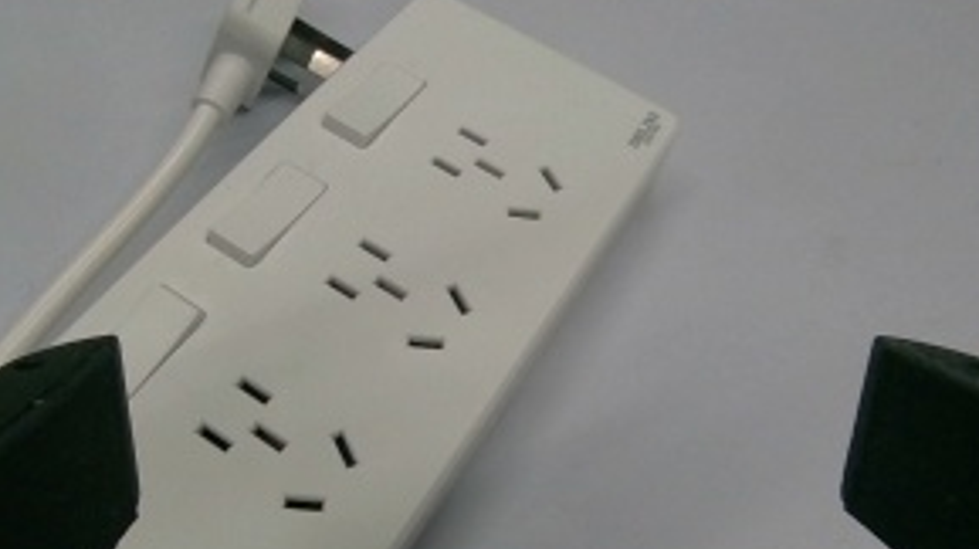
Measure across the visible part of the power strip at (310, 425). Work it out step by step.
Physical size ≈ 8.5 cm
Opposite edges: (107, 292), (432, 506)
Size in pixels = sqrt((432 - 107)^2 + (506 - 292)^2) = 389 px
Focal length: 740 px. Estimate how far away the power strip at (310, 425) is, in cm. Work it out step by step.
Depth = focal length * physical size / size in pixels = 740 * 8.5 / 389 = 16.2 cm
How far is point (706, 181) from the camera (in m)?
0.22
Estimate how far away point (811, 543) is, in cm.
17.5
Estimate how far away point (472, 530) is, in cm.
17.0
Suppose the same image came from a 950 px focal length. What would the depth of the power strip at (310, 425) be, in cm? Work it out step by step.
Depth = focal length * physical size / size in pixels = 950 * 8.5 / 389 = 20.8 cm
